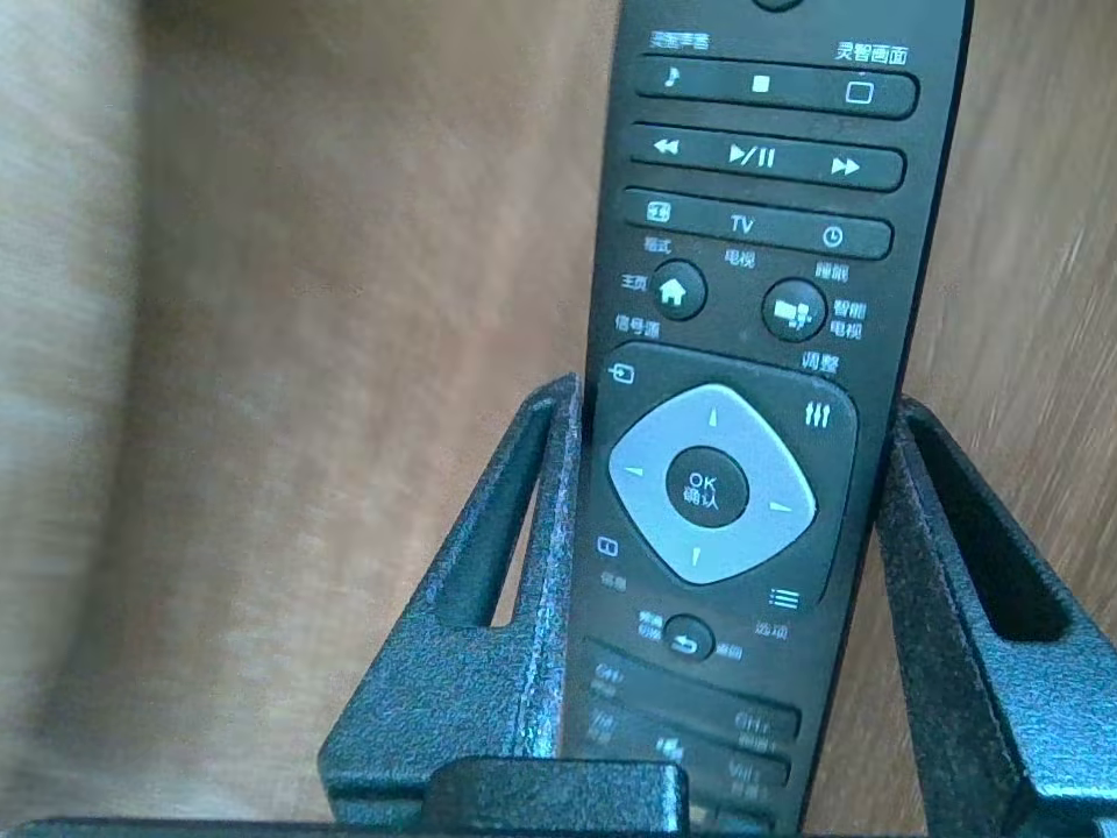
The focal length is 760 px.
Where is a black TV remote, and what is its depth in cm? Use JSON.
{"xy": [784, 97], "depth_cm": 10.5}
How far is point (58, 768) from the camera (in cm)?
20.5
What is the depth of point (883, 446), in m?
0.110
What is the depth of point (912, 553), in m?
0.098
